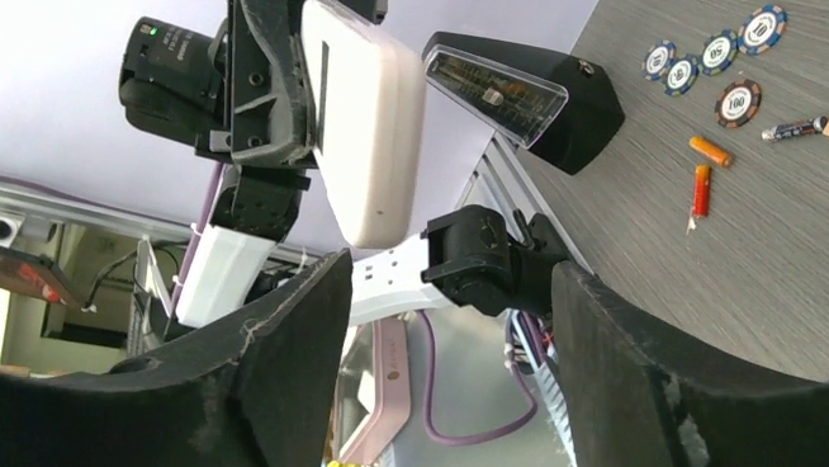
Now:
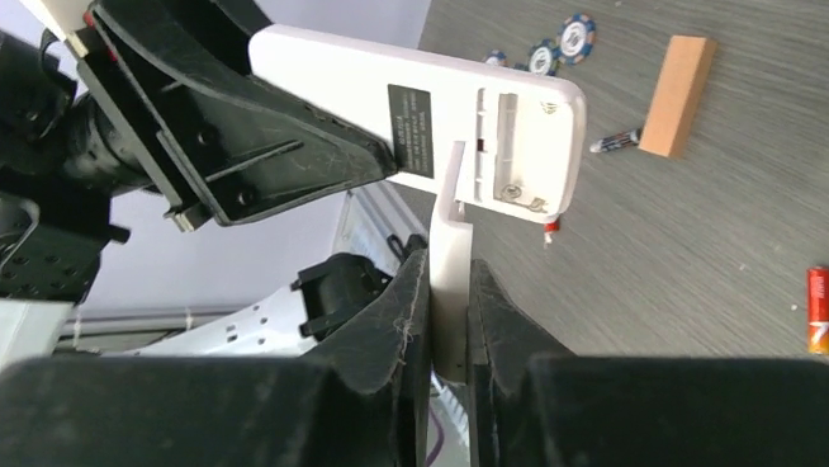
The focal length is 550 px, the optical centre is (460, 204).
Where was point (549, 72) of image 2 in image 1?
[724, 62]
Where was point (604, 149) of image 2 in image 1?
[777, 135]
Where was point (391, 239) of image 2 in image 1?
[515, 213]
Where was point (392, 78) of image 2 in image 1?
moved
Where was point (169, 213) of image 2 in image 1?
moved
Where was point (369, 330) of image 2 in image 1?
on the gripper
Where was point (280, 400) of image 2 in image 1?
on the gripper
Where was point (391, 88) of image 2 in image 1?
moved
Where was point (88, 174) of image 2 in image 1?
moved
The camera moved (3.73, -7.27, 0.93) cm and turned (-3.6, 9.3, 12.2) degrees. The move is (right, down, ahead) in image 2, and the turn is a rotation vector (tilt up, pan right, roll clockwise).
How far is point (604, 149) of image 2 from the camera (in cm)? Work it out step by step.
In image 1: (777, 135)
Lens distortion: small
With the camera's turn undone = (777, 135) rotated by (3.6, -9.3, -12.2) degrees = (648, 53)
Parallax in y = 53 - 149 = -96 px
Pixels from centre = 53 - 204 = -151 px
Depth = (focal length * move down - pixels from centre * move ahead) / parallax = (550 * (-7.27) - (-151) * 0.93) / (-96) = (-3998.5 - (-140.43)) / (-96) = -3858.07 / (-96) = 40.2 cm
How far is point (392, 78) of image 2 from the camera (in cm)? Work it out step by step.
In image 1: it moved, so can't triangulate
Depth by eye: about 19.1 cm
